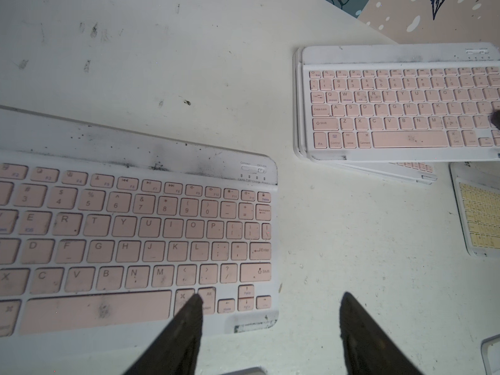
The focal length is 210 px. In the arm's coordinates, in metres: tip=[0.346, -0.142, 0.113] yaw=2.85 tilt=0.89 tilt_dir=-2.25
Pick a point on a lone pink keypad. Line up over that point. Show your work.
Lone pink keypad: at (117, 233)
Going straight down, the gripper lands at: (224, 284)
Gap right in the image ~ -0.080 m
Gap up in the image ~ 0.034 m
Image right, in the arm's axes = (cos(yaw), sin(yaw)) = (cos(2.85), sin(2.85)) = (-0.958, 0.287)
Image up, in the arm's axes = (-sin(yaw), cos(yaw)) = (-0.287, -0.958)
Move = gap right * image right + gap up * image up = -0.080 * (-0.958, 0.287) + 0.034 * (-0.287, -0.958) = (0.067, -0.056) m
Target = tip + move = (0.346, -0.142) + (0.067, -0.056) = (0.413, -0.198) m
Distance to move = sqrt(0.067**2 + (-0.056)**2) = 0.087 m
Lined up already (within 0.02 m)? 0.087 >= 0.02, so no
